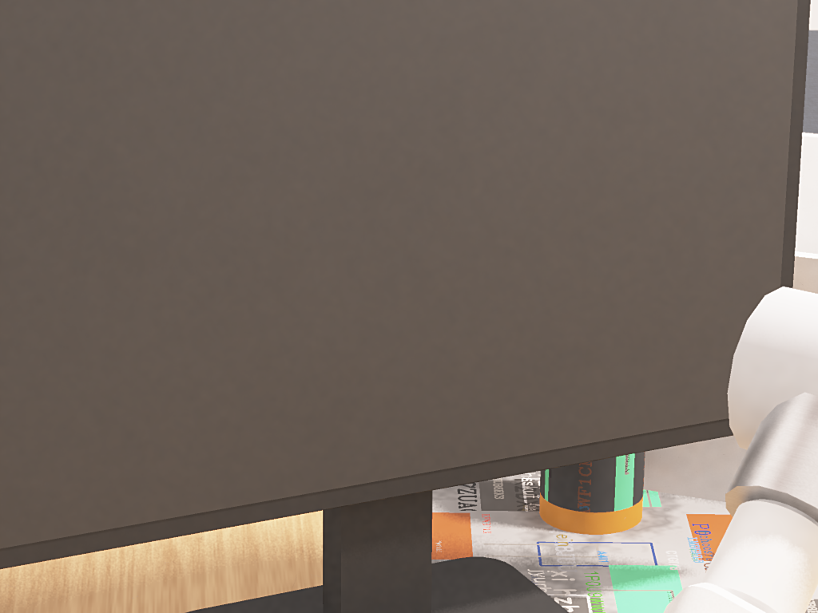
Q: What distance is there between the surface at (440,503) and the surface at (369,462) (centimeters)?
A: I get 26cm.
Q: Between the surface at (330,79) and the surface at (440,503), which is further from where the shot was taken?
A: The surface at (440,503) is further away.
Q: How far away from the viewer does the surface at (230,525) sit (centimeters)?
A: About 126cm.
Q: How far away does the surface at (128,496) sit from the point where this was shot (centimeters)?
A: It's 123cm away.
